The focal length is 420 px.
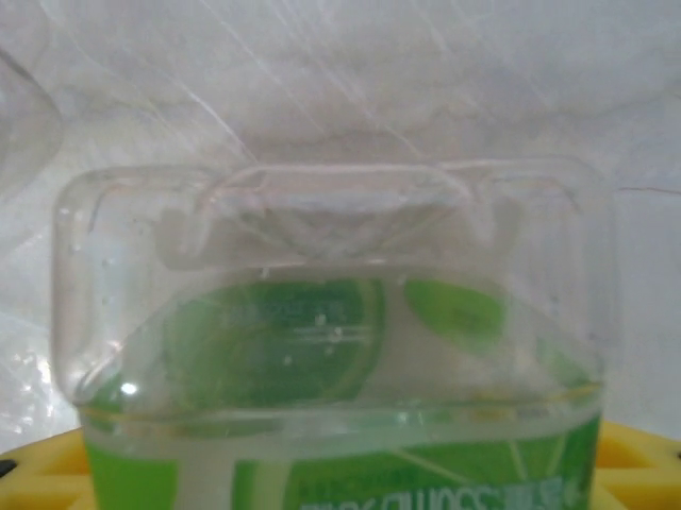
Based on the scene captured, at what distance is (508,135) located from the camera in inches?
3.35

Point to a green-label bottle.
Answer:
(330, 350)

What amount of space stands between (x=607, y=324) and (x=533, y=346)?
0.018 metres

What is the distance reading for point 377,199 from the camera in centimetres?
8.4

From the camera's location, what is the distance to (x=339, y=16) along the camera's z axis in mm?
79

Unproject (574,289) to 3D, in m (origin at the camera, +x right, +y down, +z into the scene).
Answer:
(0.052, 0.007, 0.091)

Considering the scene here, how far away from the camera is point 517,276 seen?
89mm

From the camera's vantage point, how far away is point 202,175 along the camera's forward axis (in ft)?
0.275

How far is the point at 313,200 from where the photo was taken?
3.30 inches

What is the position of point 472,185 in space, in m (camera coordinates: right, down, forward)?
(0.028, -0.014, 0.085)

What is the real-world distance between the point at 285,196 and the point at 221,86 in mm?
24

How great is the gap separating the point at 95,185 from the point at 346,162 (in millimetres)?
51

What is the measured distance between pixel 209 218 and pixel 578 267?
79 millimetres

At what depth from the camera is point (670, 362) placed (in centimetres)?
9.7

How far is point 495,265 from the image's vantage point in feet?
0.289
